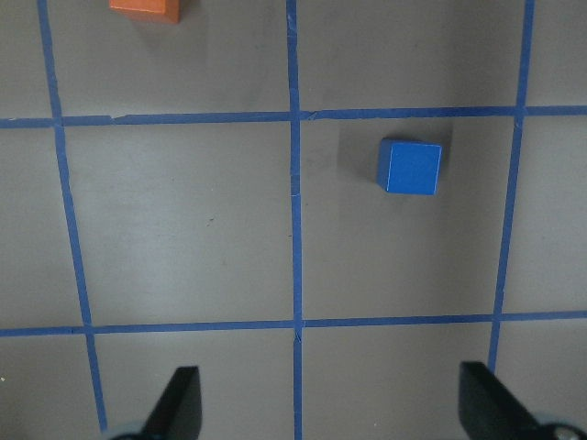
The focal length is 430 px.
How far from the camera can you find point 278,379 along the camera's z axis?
0.524 meters

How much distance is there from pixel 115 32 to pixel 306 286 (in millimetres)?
333

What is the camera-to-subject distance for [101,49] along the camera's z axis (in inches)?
16.72

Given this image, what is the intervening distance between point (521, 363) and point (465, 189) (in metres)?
0.238

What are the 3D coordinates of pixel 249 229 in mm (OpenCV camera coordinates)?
(-51, 11, 475)

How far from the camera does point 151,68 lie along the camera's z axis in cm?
43.0

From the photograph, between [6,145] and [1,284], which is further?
[1,284]

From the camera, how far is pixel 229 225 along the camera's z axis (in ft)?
1.553

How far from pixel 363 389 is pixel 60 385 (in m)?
0.372

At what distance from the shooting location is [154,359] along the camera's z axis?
513mm

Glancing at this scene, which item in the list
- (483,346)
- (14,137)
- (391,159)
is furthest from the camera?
(483,346)

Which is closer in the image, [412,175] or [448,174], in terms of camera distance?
[412,175]

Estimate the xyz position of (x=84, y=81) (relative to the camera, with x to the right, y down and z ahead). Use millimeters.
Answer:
(-214, -141, 432)

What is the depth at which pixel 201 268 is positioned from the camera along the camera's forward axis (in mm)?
485

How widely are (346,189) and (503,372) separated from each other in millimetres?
308

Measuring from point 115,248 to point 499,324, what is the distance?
1.501ft

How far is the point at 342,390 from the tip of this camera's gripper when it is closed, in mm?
402

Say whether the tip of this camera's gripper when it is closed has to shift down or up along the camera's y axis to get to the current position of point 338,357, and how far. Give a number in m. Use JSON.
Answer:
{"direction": "down", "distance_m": 0.109}

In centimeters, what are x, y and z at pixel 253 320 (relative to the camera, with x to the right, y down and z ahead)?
(-4.9, 11.8, 50.3)

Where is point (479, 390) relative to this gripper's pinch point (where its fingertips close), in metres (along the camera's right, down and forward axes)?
(0.044, -0.006, -0.031)

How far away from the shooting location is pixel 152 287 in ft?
1.605

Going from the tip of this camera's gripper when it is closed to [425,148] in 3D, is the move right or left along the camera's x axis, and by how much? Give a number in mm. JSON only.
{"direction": "right", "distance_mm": 112}

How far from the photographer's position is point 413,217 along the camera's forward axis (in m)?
0.476

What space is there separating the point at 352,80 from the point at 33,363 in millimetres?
495

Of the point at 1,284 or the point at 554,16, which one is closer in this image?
the point at 554,16

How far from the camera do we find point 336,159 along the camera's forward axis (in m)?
0.458

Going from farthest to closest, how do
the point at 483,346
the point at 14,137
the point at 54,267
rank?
the point at 483,346 → the point at 54,267 → the point at 14,137
